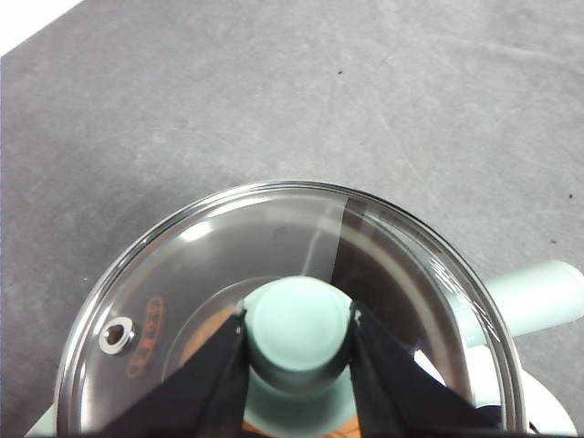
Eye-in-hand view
Q: Please determine how far apart the point at (79, 125) and the lid at (275, 247) are.
A: 15 cm B: 29 cm C: 112 cm D: 57 cm
A: B: 29 cm
Q: please estimate depth for the lid at (275, 247)
A: 11 cm B: 18 cm
A: B: 18 cm
Q: Range to the point at (89, 195)?
A: 35 cm B: 108 cm C: 20 cm D: 61 cm
A: A: 35 cm
